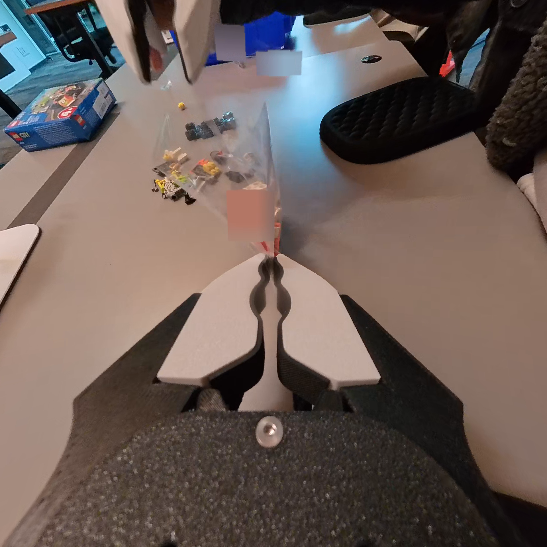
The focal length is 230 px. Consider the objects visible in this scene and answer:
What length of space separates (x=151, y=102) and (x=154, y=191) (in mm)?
330

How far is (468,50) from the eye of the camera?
28.1cm

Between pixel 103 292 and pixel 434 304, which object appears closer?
pixel 434 304

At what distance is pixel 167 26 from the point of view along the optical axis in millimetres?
179

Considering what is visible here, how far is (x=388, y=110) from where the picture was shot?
293 mm

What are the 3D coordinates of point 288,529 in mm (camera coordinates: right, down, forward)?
(2, 42, 37)

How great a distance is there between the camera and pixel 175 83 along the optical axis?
0.536 metres

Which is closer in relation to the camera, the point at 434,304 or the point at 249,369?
the point at 249,369

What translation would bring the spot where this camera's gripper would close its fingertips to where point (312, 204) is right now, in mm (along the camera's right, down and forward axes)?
(44, -68, 111)

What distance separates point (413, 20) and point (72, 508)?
0.481m

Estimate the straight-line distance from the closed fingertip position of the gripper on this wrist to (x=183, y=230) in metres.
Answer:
0.164

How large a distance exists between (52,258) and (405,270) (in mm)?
385

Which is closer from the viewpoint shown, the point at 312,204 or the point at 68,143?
the point at 312,204

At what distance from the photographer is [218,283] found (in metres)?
0.100

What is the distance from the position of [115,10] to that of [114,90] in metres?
0.632

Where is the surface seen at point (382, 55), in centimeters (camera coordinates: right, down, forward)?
(20.4, -40.7, 42.8)

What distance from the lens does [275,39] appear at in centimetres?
53.1

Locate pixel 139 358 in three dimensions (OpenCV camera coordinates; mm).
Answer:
(-40, 25, 68)

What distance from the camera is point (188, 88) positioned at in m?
0.505

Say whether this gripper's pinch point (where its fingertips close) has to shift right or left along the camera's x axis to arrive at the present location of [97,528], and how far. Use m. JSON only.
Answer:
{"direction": "left", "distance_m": 0.027}

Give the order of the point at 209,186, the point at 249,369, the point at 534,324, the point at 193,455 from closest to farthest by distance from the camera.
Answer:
the point at 193,455 → the point at 249,369 → the point at 534,324 → the point at 209,186

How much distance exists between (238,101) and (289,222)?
33.3cm

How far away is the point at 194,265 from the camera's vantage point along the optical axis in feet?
0.771

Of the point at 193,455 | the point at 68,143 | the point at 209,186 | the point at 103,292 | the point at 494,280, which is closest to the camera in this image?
the point at 193,455

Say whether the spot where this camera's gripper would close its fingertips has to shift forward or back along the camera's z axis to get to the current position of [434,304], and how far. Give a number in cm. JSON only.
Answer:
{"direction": "forward", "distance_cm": 3.3}

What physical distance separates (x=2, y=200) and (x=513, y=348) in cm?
65.6

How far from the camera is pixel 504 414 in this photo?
5.31 inches
